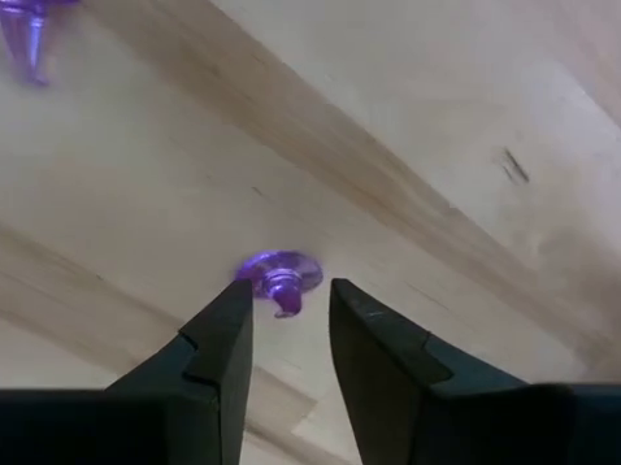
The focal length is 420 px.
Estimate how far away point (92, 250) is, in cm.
11.1
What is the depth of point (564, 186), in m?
0.118
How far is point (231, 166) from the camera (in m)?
0.107
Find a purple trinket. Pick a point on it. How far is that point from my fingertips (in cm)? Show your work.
Where the fingertips would meet: pixel (301, 303), depth ≈ 10.9 cm
Purple trinket: pixel (283, 272), depth ≈ 11.8 cm
Forward = object depth - fingertip depth = 11.8 - 10.9 = 0.9 cm
Right of the fingertips ≈ -0.4 cm
Down from the fingertips ≈ -0.7 cm
Distance = √(forward² + right² + down²) = √(0.9² + (-0.4)² + (-0.7)²) = 1.2 cm
